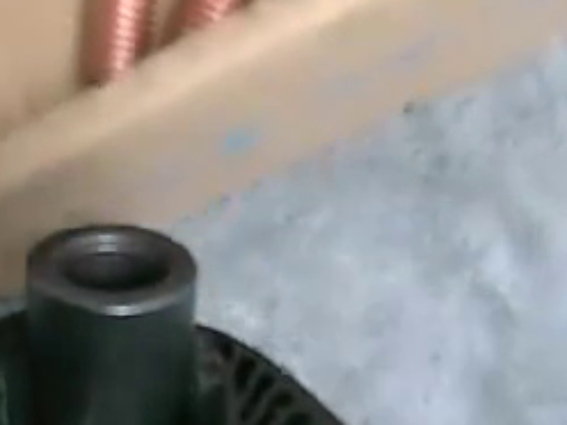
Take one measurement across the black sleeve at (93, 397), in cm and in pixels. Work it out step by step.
Actual size ~ 2.0 cm
Edge pixels: (30, 397), (206, 397)
Size in pixels = 206 - 30 = 176 px
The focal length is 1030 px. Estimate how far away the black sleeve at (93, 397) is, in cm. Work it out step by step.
Distance from the camera = focal length * actual size / size in pixels = 1030 * 2.0 / 176 = 11.7 cm
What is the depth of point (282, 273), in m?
0.15
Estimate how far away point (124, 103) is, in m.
0.10
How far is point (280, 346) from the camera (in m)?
0.14
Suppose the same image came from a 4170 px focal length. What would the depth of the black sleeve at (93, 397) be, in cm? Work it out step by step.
Distance from the camera = focal length * actual size / size in pixels = 4170 * 2.0 / 176 = 47.4 cm
